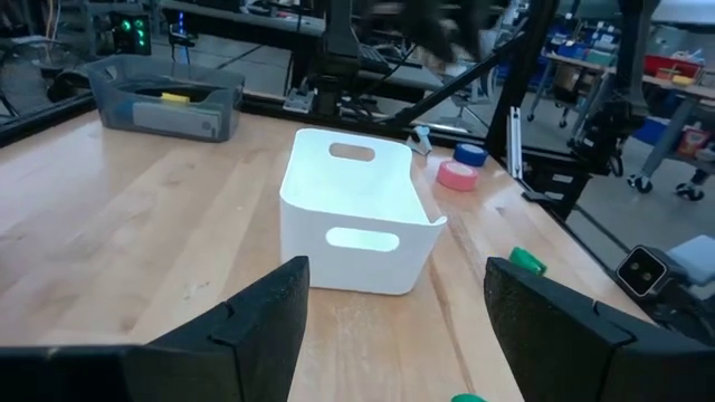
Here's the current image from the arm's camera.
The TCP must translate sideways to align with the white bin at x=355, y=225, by 1.4 centimetres to the left.
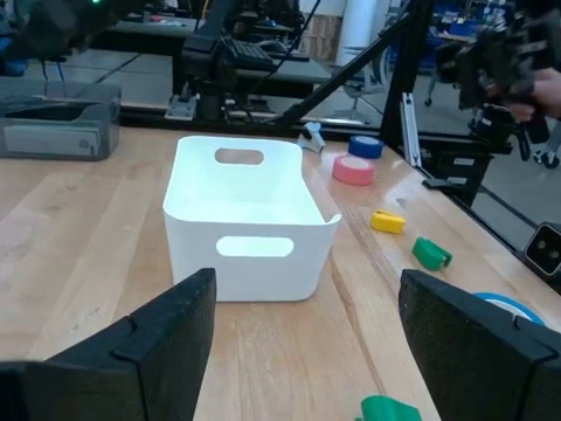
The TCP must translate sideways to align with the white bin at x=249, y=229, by 2.5 centimetres to the left.
